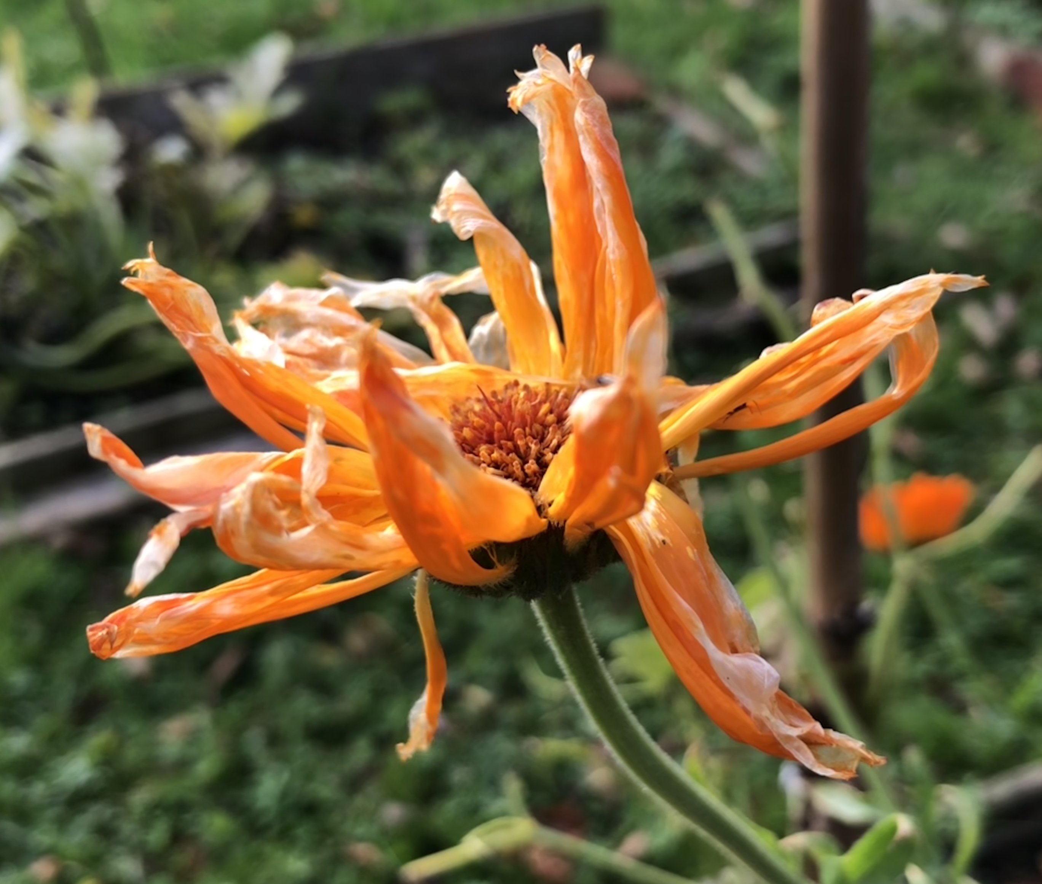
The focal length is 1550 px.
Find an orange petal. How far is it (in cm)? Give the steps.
Position in the image: (566, 209)
Endpoints: (541, 46), (591, 374)
Size in the image = sqrt((591 - 541)^2 + (374 - 46)^2) = 332 px
Real size ≈ 2.9 cm
Distance = focal length * real size / size in the image = 1550 * 2.9 / 332 = 13.5 cm
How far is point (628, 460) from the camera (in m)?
0.11
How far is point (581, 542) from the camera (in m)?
0.12
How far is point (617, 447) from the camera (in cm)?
11.3
